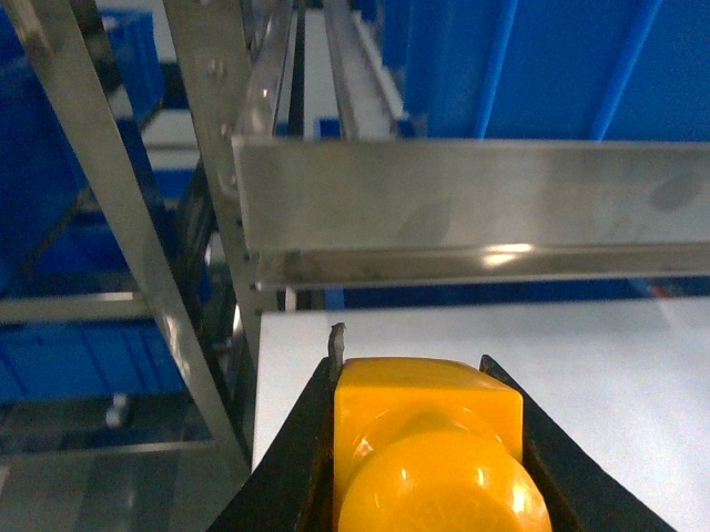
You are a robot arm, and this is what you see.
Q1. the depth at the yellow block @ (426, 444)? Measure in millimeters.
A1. 62 millimeters

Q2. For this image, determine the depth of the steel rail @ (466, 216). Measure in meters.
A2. 0.263 meters

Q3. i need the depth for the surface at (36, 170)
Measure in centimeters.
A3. 48.0 centimeters

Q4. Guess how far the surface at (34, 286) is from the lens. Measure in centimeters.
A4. 44.9 centimeters

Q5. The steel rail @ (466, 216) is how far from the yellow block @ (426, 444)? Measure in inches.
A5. 8.5 inches

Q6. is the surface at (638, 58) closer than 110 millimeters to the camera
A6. No

